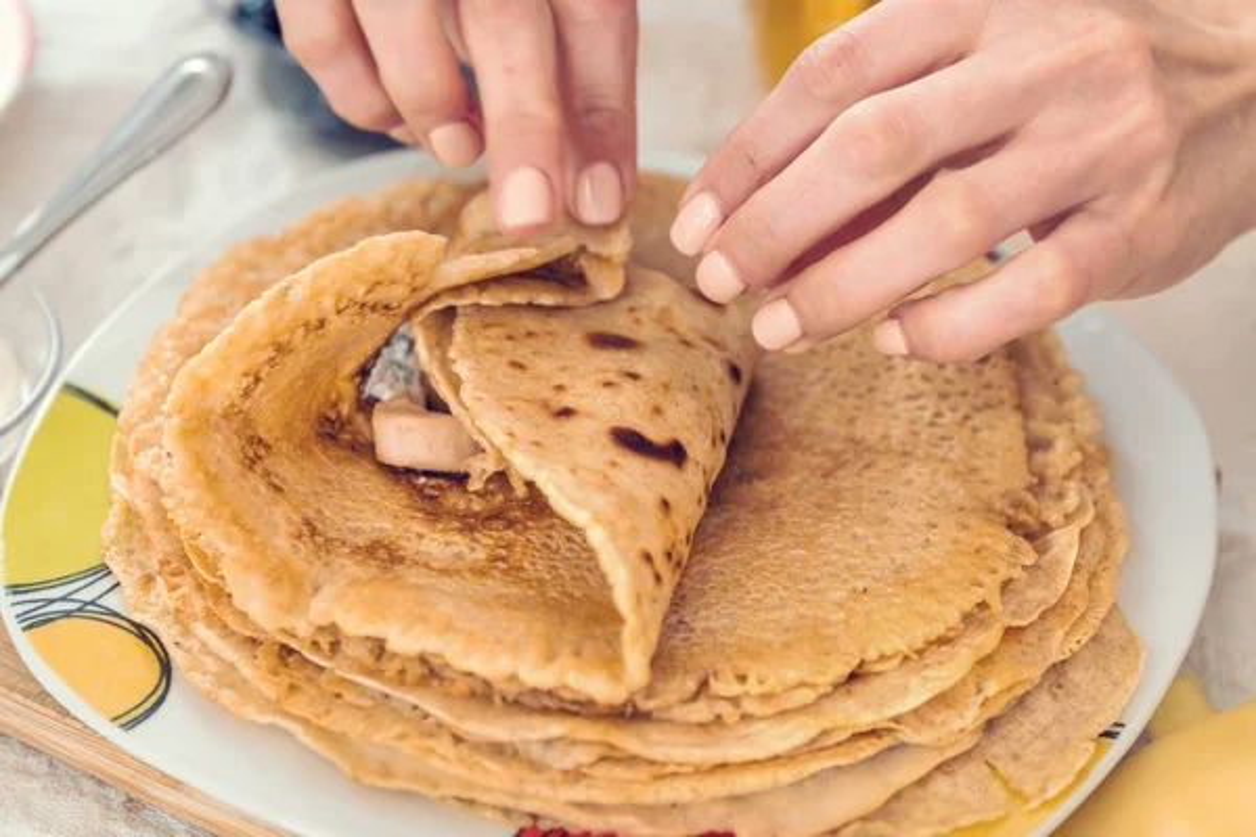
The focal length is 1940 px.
the rolled crepe located at (539,486) z-depth: 40.5 cm
pixel (1018,691) z-depth: 41.9 cm
pixel (176,655) z-depth: 42.9 cm
